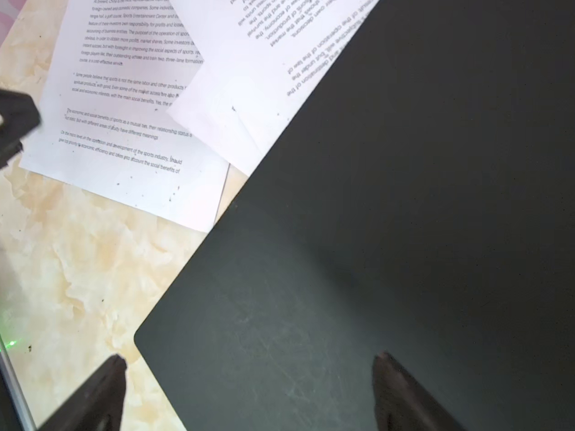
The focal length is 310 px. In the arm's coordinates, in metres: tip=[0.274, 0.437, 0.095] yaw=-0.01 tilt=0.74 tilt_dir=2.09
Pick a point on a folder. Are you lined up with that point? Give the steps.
Folder: pixel (473, 160)
Spot straight below the gripper: (305, 318)
Offset right in the picture ~ 0.082 m
Offset up in the picture ~ 0.074 m
Picture right, in the arm's axes = (cos(yaw), sin(yaw)) = (cos(-0.01), sin(-0.01)) = (1.000, -0.010)
Picture up, in the arm's axes = (-sin(yaw), cos(yaw)) = (0.010, 1.000)
Move = offset right * picture right + offset up * picture up = 0.082 * (1.000, -0.010) + 0.074 * (0.010, 1.000) = (0.083, 0.073) m
Goal = tip + move = (0.274, 0.437) + (0.083, 0.073) = (0.357, 0.510) m
Distance to move = sqrt(0.083**2 + 0.073**2) = 0.111 m
Lined up (within 0.02 m)? 0.111 >= 0.02, so no
